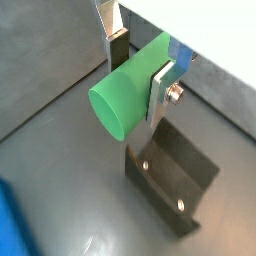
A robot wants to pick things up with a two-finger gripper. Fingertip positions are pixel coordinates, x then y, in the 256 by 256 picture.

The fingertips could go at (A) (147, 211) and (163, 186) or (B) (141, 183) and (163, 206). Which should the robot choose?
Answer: A

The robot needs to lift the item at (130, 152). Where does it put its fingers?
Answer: [[141, 204], [162, 185]]

